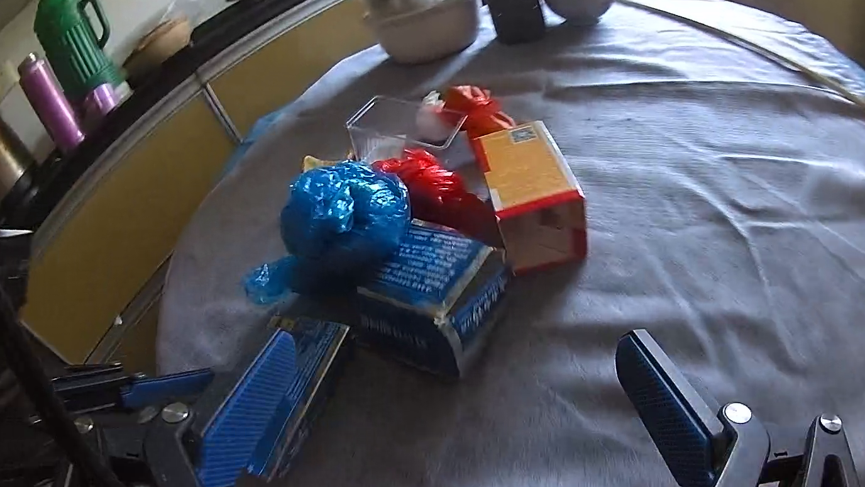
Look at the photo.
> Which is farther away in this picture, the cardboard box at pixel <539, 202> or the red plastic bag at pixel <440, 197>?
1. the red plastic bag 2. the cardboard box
1
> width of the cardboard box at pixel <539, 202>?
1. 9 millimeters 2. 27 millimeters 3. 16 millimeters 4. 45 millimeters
4
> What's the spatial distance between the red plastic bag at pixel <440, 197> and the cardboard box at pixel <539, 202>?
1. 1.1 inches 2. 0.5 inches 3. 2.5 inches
3
